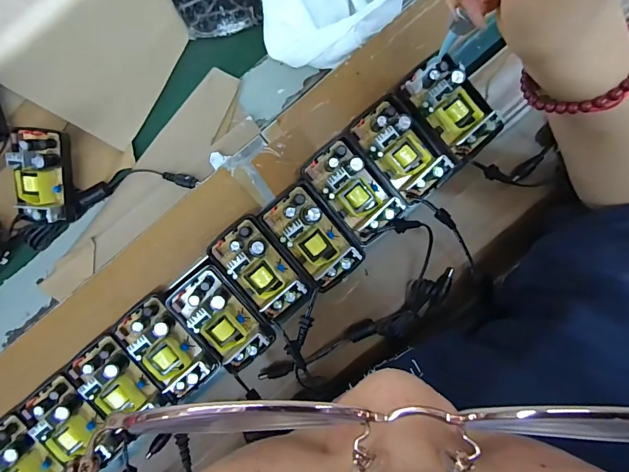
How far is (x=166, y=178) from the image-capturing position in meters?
0.334

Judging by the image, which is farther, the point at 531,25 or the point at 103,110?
the point at 103,110

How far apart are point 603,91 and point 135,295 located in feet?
1.105

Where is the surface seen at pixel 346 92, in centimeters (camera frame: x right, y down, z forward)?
(2.6, -11.6, 30.2)

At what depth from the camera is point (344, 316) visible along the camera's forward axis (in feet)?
1.193

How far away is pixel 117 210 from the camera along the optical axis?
34.3 centimetres

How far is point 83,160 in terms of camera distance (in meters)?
0.351

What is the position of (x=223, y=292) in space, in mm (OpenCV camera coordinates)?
(-72, 45, 294)

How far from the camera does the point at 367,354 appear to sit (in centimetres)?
36.4

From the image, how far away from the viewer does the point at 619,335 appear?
0.198m

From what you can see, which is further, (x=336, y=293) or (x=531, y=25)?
(x=336, y=293)

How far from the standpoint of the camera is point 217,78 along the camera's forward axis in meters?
0.340

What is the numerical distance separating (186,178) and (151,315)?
122 millimetres

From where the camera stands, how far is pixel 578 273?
23.9cm

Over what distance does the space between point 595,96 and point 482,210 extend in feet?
0.618

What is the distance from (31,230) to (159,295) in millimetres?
152

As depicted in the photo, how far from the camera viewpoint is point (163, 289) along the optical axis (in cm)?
30.4

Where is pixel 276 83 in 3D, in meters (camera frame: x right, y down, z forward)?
(-0.036, -0.143, 0.349)

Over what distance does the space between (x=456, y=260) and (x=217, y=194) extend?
238 mm

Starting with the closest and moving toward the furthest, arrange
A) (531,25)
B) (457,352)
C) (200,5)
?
1. (531,25)
2. (457,352)
3. (200,5)

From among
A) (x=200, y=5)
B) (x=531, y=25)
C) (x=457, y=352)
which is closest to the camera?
(x=531, y=25)

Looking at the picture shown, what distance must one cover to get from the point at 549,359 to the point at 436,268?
161 mm

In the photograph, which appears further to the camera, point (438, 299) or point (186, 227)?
point (438, 299)
